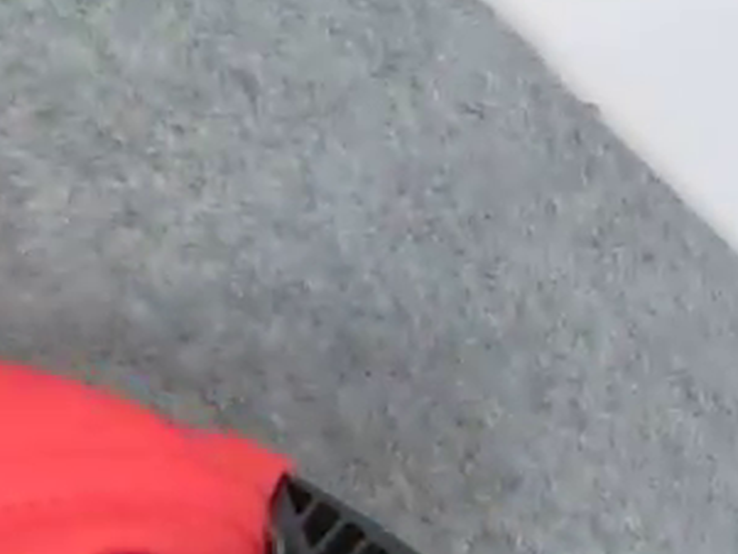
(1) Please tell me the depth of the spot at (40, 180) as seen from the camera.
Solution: 329 mm
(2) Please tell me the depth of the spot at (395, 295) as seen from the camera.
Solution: 387 mm
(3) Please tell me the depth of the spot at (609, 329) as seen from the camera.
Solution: 436 mm
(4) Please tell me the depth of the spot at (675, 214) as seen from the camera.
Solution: 468 mm
